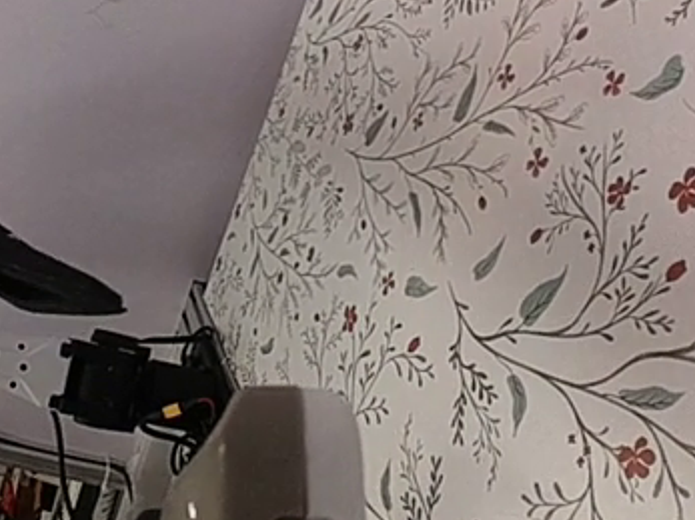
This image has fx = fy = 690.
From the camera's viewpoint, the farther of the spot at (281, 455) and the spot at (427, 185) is the spot at (427, 185).
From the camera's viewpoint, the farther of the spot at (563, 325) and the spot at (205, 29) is the spot at (205, 29).
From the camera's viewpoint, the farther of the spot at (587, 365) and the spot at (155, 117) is the spot at (155, 117).
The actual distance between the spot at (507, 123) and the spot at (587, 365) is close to 13.9 centimetres.
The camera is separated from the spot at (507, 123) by 34.0 centimetres.
